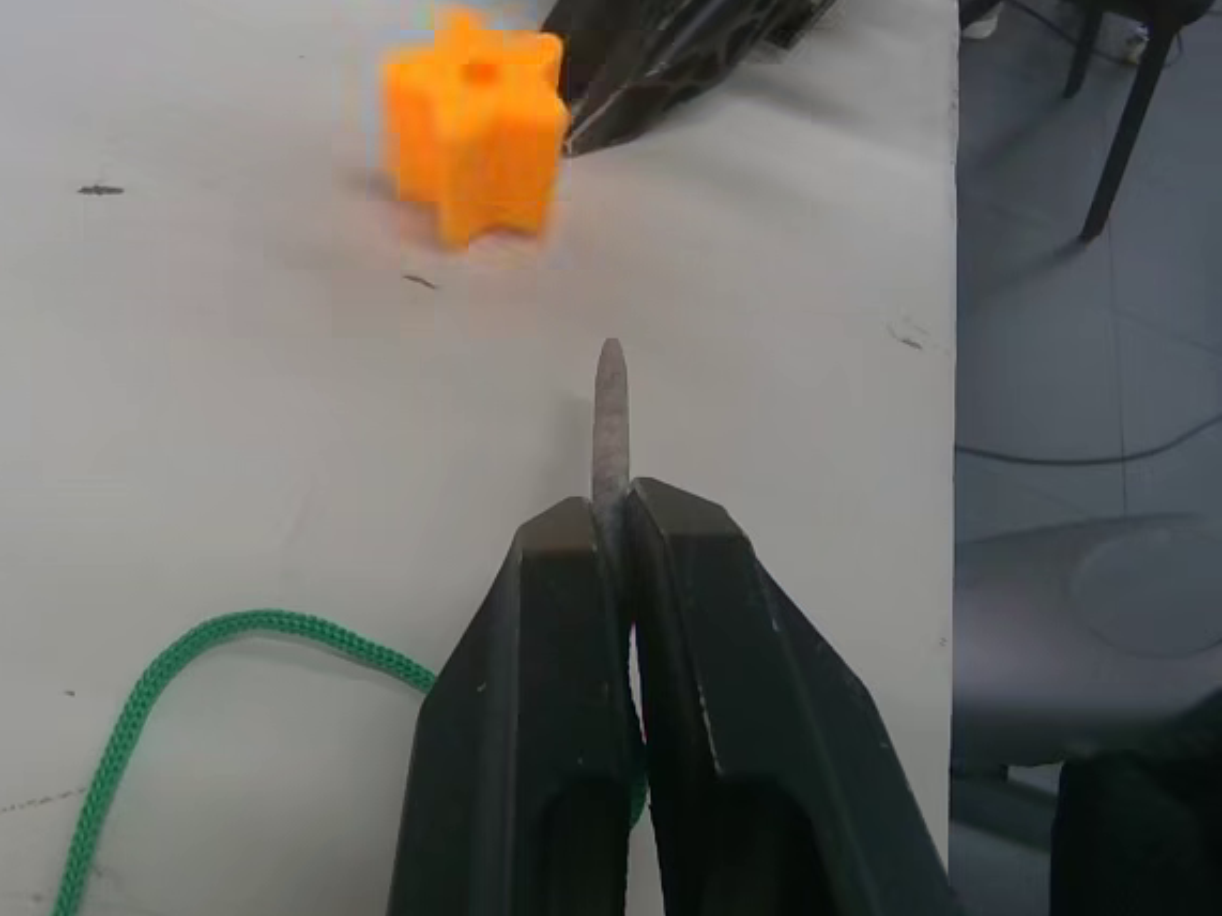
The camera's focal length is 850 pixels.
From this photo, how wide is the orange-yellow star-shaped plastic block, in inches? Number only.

1.3

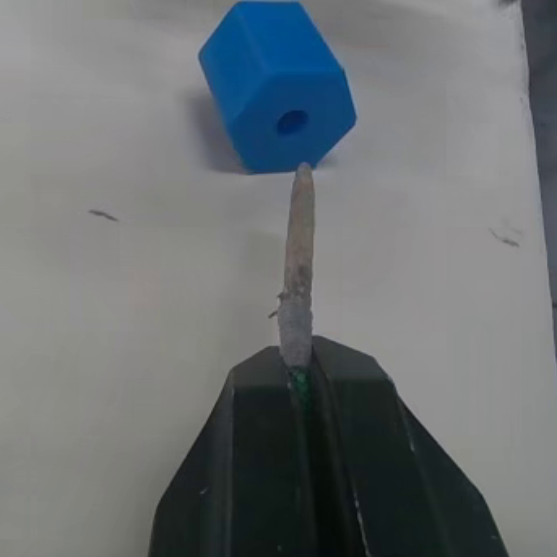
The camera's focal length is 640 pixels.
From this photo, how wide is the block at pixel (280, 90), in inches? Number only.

1.1

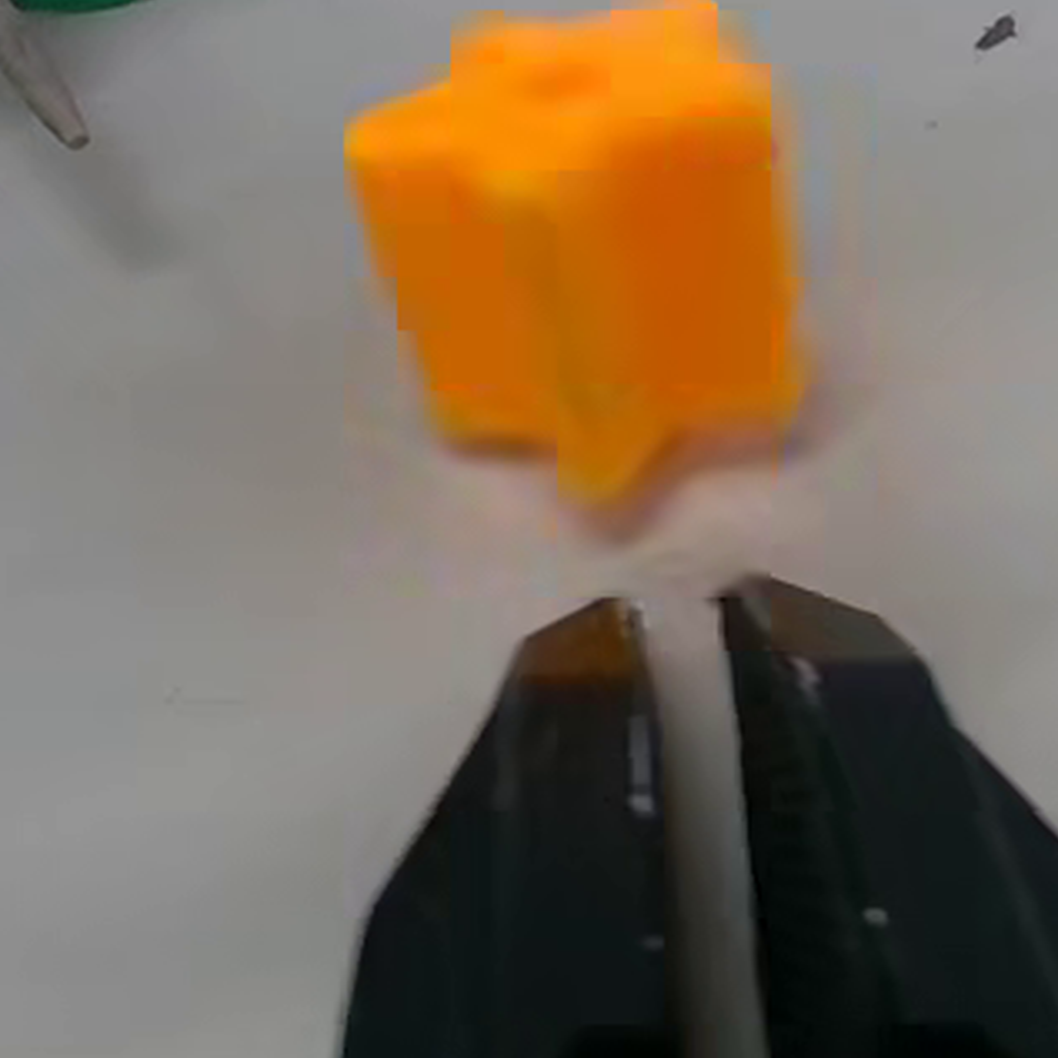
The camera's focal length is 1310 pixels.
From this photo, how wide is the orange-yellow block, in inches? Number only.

1.2

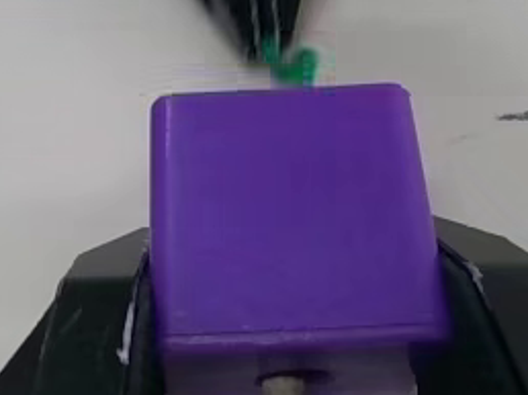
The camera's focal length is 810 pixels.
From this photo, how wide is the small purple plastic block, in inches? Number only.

1.1

